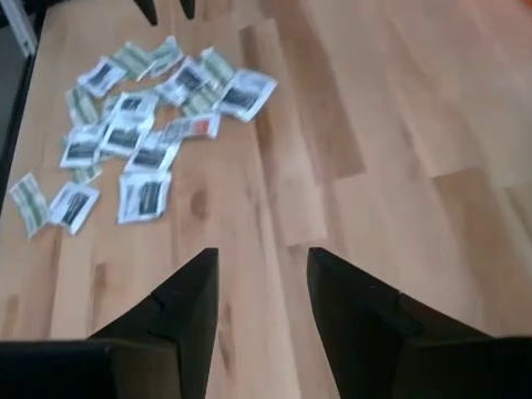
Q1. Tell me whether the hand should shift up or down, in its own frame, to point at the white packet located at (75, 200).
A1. Move down.

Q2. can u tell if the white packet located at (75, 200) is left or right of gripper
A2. From what I can see, left.

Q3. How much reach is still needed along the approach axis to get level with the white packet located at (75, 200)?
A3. Estimated 0.27 meters.

